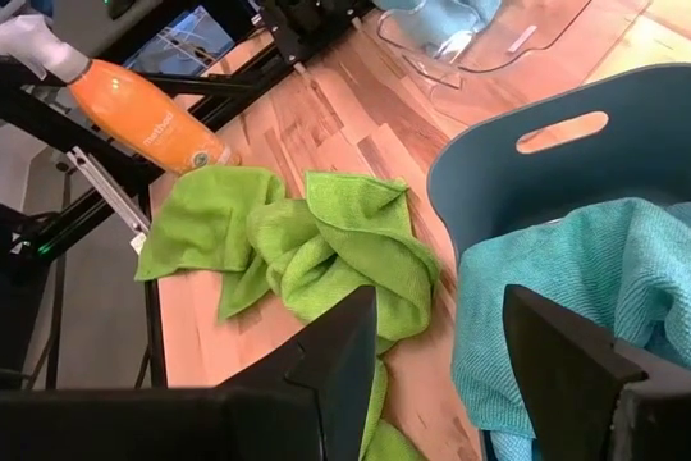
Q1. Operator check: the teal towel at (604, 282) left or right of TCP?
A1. right

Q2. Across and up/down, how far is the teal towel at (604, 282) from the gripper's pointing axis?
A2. 9.0cm to the right, 4.4cm down

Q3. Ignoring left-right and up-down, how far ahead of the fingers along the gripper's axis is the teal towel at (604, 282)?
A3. 9.4cm

